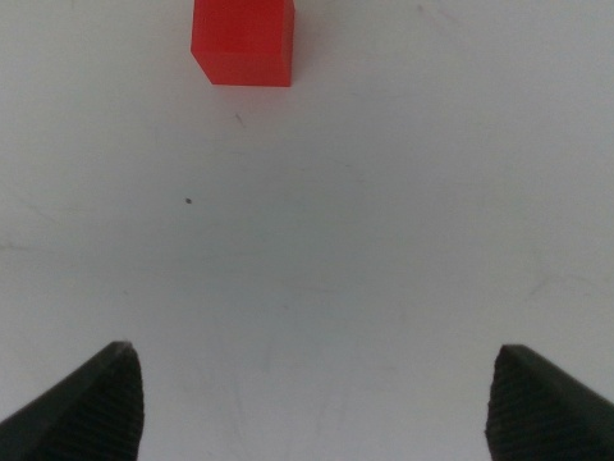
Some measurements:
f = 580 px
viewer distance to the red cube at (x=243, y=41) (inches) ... 11
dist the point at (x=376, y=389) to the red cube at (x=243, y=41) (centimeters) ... 21
